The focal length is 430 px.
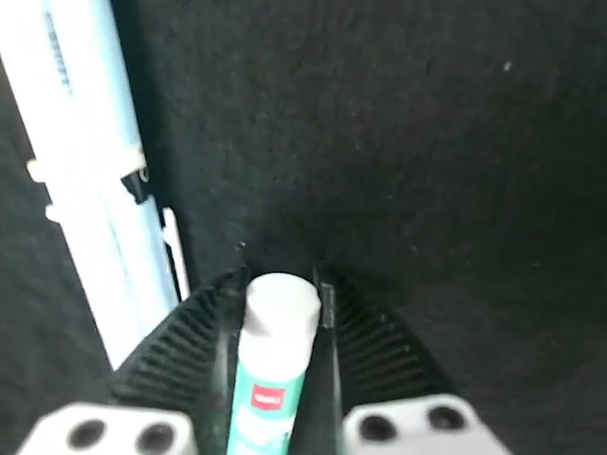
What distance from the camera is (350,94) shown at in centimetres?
9.9

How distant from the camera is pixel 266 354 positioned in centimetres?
11.6

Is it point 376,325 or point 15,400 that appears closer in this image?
point 376,325

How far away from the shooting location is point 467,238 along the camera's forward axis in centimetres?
11.4

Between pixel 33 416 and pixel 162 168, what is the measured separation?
0.116 metres

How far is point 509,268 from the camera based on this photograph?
0.117 metres

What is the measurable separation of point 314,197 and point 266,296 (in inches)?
1.16

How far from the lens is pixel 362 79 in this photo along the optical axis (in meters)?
0.098

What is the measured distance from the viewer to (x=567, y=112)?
0.321 ft

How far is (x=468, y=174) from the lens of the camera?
4.17 inches

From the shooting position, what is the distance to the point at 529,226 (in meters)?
0.111

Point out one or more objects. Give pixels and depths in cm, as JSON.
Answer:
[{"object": "white-capped stick", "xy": [273, 341], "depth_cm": 11.4}]

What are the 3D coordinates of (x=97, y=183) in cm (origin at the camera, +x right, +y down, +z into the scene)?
(-4.8, -0.9, 10.2)

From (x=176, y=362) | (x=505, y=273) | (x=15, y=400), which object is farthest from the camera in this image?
(x=15, y=400)

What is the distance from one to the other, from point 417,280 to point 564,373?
2.27 inches

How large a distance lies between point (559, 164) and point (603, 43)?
1.08 inches

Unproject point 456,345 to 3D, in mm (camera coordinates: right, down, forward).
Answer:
(48, 37, 130)

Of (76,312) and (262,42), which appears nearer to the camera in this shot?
(262,42)
